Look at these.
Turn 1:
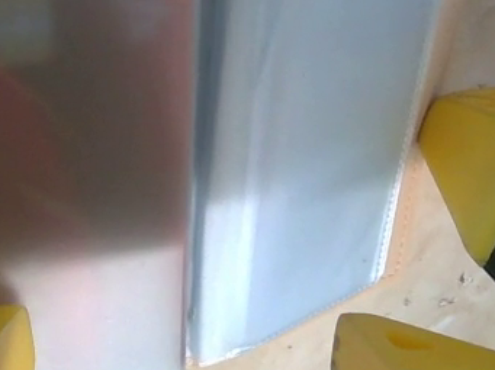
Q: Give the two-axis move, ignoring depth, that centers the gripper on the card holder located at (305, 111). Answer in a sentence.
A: The offset is 1.0 inches to the right and 0.9 inches up.
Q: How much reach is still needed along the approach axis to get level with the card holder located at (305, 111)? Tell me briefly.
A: About 1.5 inches.
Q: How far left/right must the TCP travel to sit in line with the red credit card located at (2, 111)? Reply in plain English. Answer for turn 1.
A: Roughly 1.0 inches to the left for the red credit card located at (2, 111).
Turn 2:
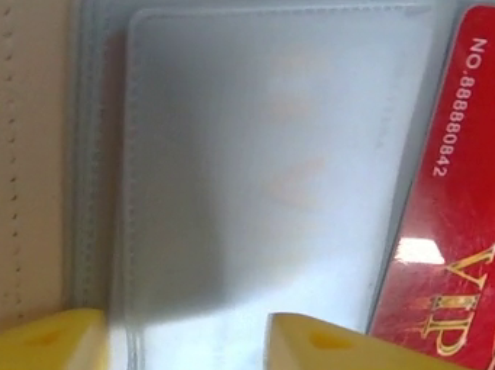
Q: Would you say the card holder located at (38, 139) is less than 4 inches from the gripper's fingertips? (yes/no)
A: Yes
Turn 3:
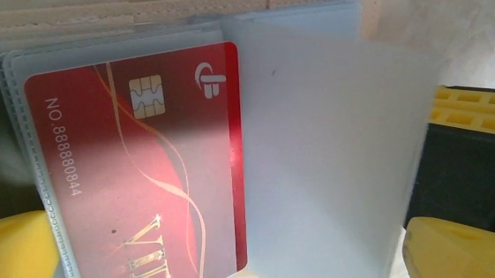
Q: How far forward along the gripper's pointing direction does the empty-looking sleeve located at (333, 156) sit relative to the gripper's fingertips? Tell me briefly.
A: Approx. 0.3 inches.
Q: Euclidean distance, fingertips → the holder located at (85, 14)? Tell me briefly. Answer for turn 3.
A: 2.7 inches in a straight line.
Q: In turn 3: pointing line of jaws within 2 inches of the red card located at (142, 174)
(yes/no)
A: Yes
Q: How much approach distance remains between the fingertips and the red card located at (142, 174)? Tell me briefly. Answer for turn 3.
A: 0.4 inches along the approach axis.
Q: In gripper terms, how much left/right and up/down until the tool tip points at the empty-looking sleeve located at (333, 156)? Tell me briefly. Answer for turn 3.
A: Slide 1.0 inches to the right and 0.8 inches up.
